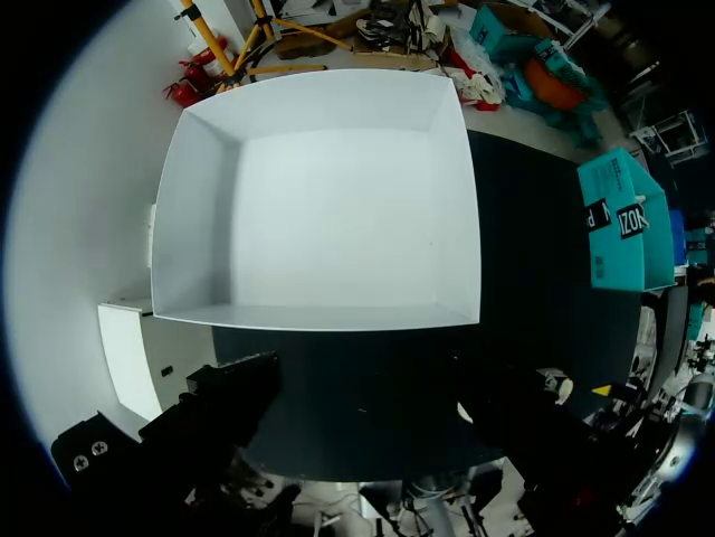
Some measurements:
| 3D dist the spot at <438, 103> to the spot at <366, 477> | 0.668 m. |
| Euclidean distance the spot at <387, 284> to the spot at <390, 75> | 0.291 m. |
| farther of the spot at <366, 477> and the spot at <390, 75> | The spot at <366, 477>. |
| the spot at <390, 165> camera depth | 0.342 m. |
| the spot at <313, 252> camera range | 0.345 m. |
| sensor-to-spot at <387, 284> distance | 0.346 m. |
| Euclidean the spot at <390, 165>–the spot at <398, 465> | 0.549 m. |
